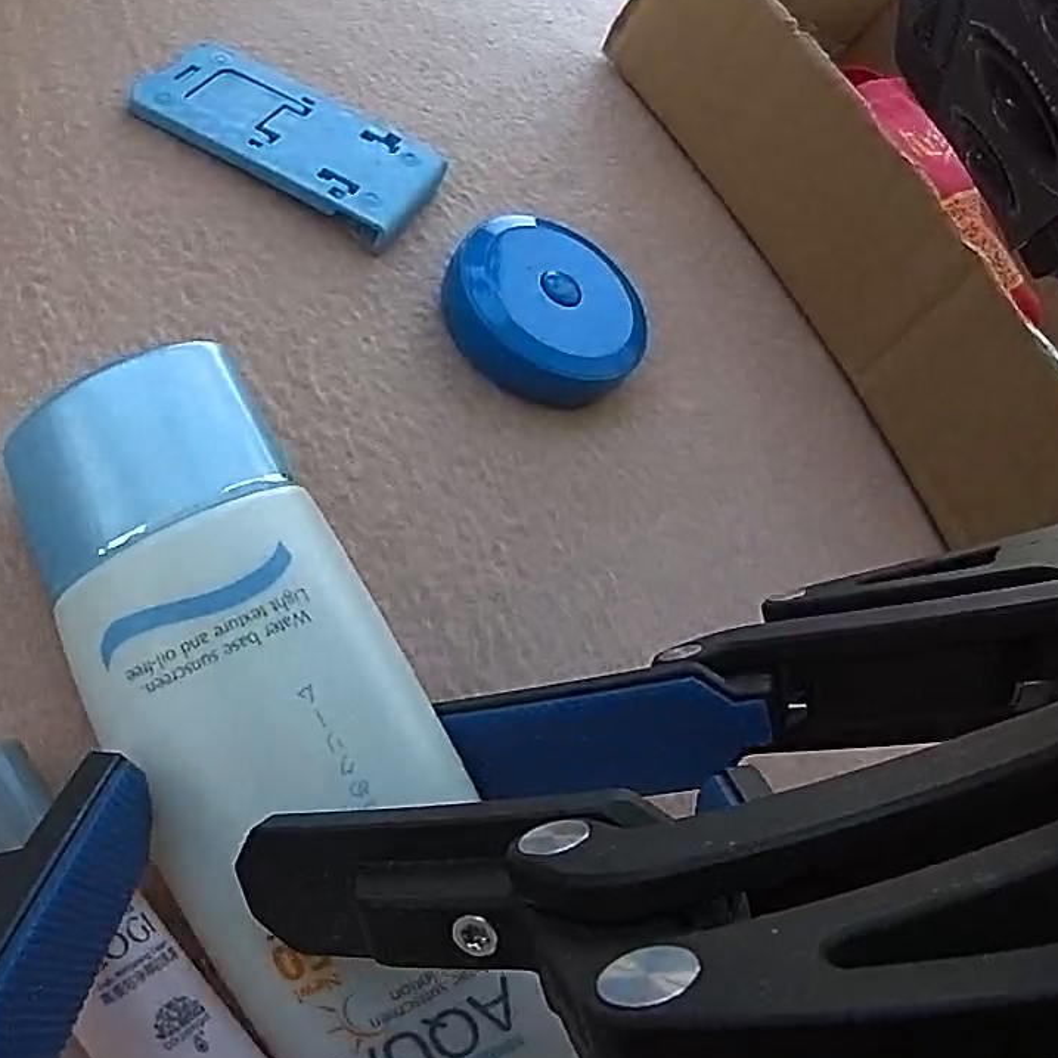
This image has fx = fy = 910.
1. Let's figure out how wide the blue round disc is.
Looks like 4.8 centimeters.
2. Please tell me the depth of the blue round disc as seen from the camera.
That's 19.6 centimeters.
